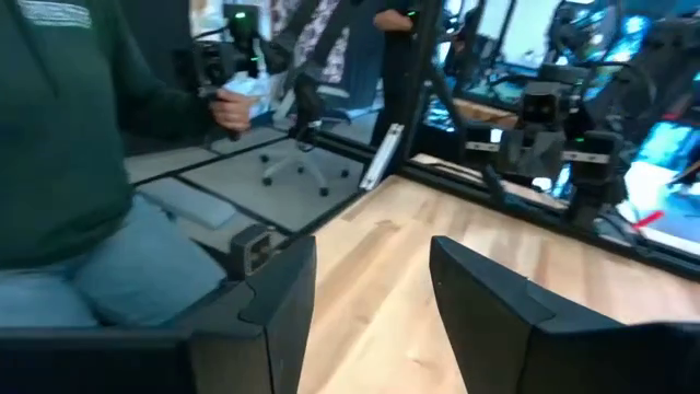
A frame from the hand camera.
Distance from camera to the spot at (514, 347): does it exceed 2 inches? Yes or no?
Yes

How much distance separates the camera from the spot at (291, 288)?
2.8 inches

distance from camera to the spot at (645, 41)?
20.4 inches

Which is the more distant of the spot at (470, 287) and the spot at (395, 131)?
The spot at (395, 131)

